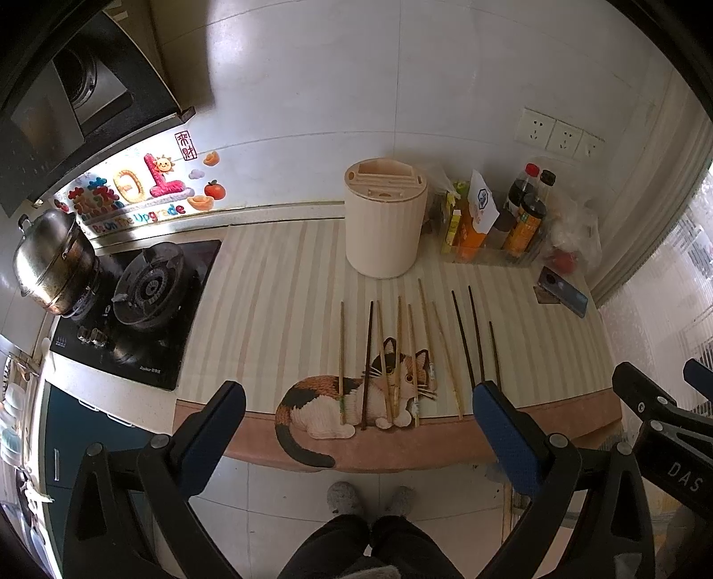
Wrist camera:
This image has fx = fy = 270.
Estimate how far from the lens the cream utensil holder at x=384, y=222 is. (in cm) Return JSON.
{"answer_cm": 41.7}
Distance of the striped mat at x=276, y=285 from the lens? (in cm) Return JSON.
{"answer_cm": 54.2}
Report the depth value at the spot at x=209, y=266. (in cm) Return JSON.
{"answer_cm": 56.8}
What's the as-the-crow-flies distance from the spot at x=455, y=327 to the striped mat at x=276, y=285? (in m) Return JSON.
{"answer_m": 0.363}
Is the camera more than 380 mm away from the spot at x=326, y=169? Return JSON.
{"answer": true}
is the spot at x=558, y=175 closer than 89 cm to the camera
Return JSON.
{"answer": true}
